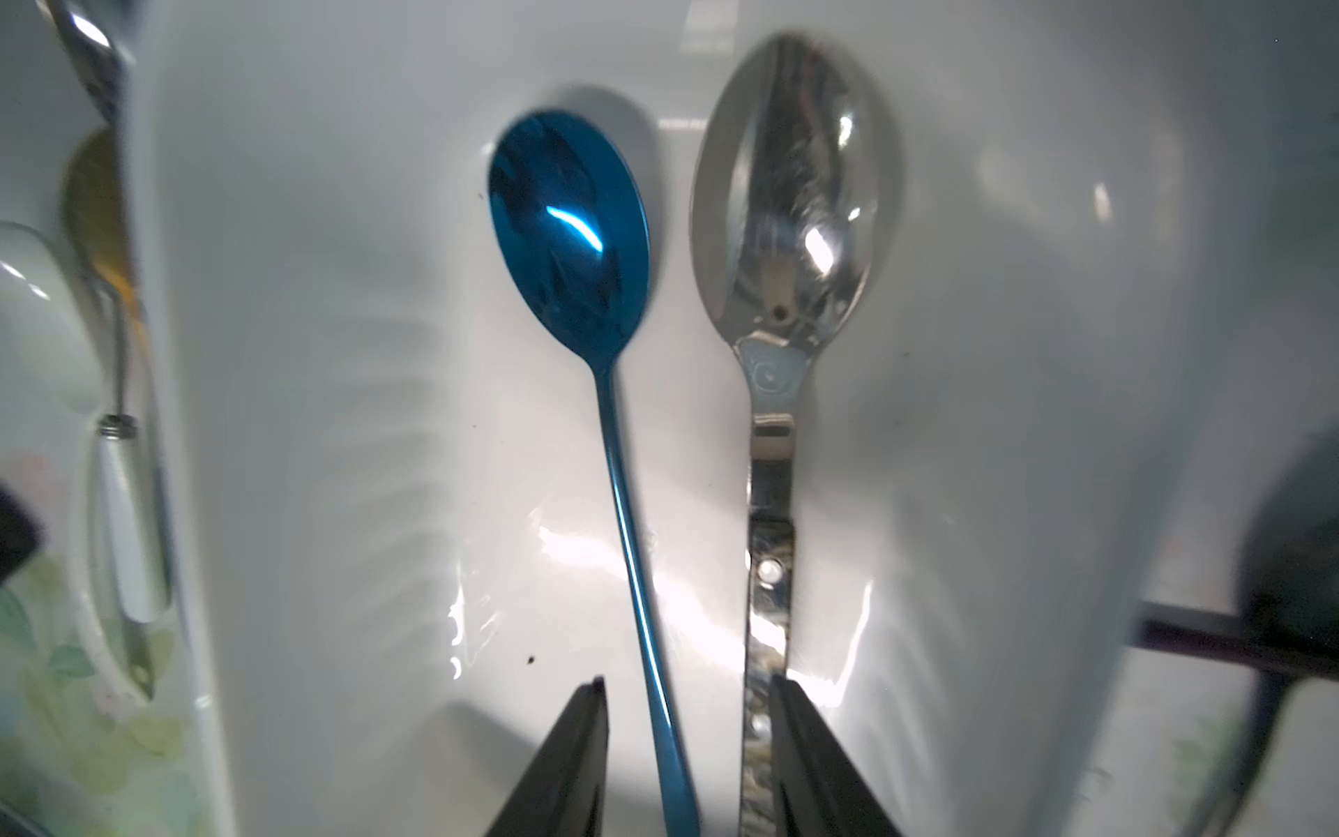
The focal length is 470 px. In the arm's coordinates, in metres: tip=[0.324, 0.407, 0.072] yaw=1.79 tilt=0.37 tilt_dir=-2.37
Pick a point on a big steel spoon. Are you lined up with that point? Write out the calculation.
Big steel spoon: pixel (783, 187)
Going straight down, the gripper lands at: (706, 578)
Offset right in the picture ≈ 0.019 m
Offset up in the picture ≈ 0.098 m
Picture right, in the arm's axes = (cos(yaw), sin(yaw)) = (cos(1.79), sin(1.79)) = (-0.217, 0.976)
Picture up, in the arm's axes = (-sin(yaw), cos(yaw)) = (-0.976, -0.217)
Move = offset right × picture right + offset up × picture up = 0.019 × (-0.217, 0.976) + 0.098 × (-0.976, -0.217) = (-0.100, -0.003) m
New position = tip + move = (0.324, 0.407) + (-0.100, -0.003) = (0.224, 0.404) m
Distance to move = √((-0.100)² + (-0.003)²) = 0.100 m
Lined up (within 0.02 m)? 0.100 ≥ 0.02, so no
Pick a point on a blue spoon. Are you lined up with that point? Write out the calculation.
Blue spoon: pixel (565, 201)
Going straight down, the gripper lands at: (706, 578)
Offset right in the picture ≈ -0.034 m
Offset up in the picture ≈ 0.099 m
Picture right, in the arm's axes = (cos(yaw), sin(yaw)) = (cos(1.79), sin(1.79)) = (-0.217, 0.976)
Picture up, in the arm's axes = (-sin(yaw), cos(yaw)) = (-0.976, -0.217)
Move = offset right × picture right + offset up × picture up = -0.034 × (-0.217, 0.976) + 0.099 × (-0.976, -0.217) = (-0.089, -0.055) m
New position = tip + move = (0.324, 0.407) + (-0.089, -0.055) = (0.235, 0.352) m
Distance to move = √((-0.089)² + (-0.055)²) = 0.105 m
Lined up (within 0.02 m)? 0.105 ≥ 0.02, so no
